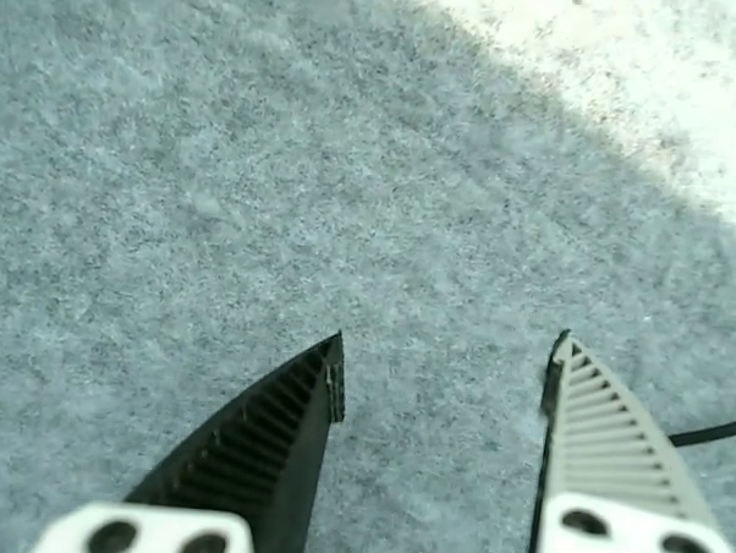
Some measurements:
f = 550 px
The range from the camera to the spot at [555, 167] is 15.1 cm.
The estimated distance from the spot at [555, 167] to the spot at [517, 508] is 11.1 cm.
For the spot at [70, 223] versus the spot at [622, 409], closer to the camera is the spot at [622, 409].
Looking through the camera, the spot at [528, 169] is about 15.1 cm away.
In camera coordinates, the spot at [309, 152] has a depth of 14.7 cm.
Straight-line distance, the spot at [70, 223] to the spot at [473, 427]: 13.1 cm.
